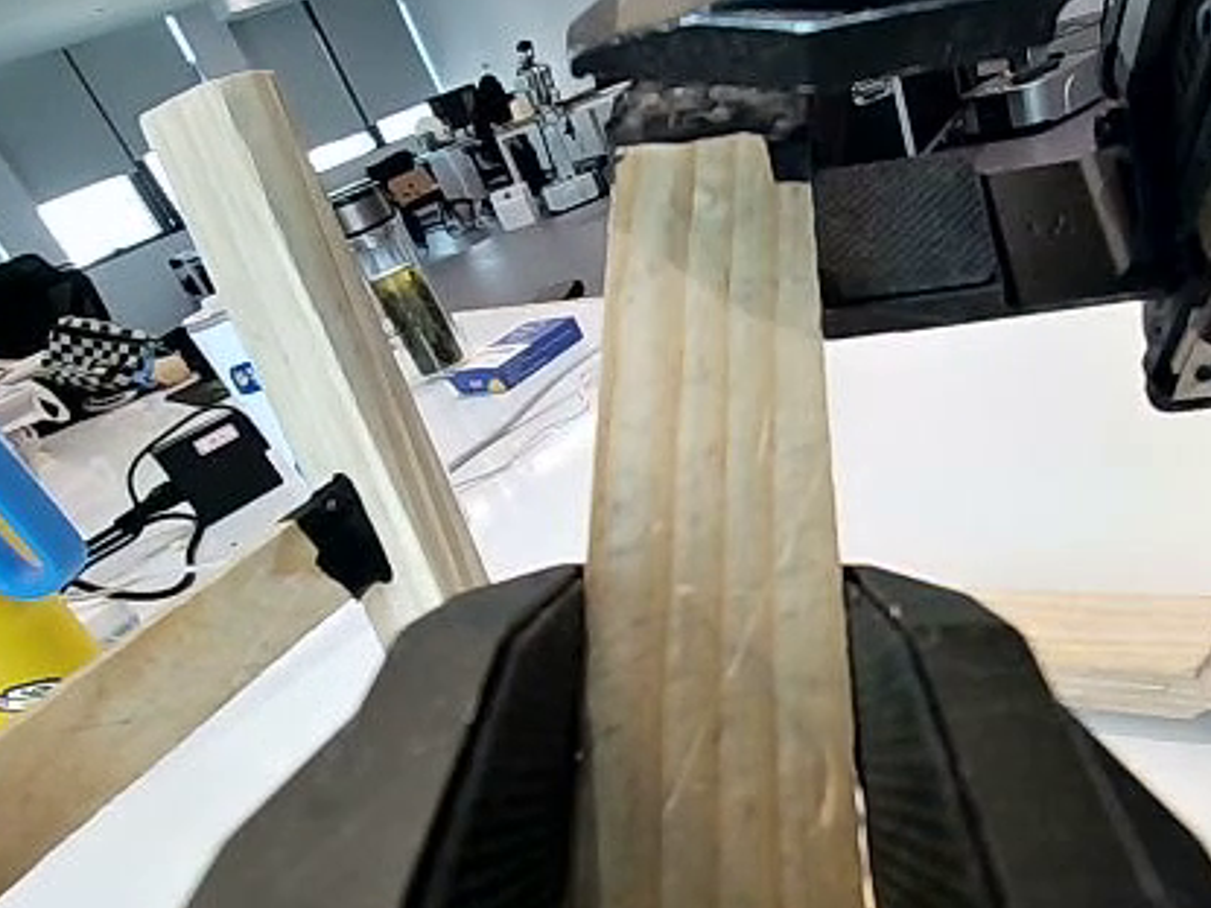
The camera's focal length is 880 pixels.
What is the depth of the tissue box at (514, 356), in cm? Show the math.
Real size ≈ 11.8 cm
Endpoints: (460, 389), (573, 321)
Size in the image = √((573 − 460)² + (389 − 321)²) = 132 px
Depth = focal length × real size / size in the image = 880 × 11.8 / 132 = 78.7 cm
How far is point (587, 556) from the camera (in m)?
0.095
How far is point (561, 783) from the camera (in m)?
0.080
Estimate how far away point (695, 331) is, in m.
0.106
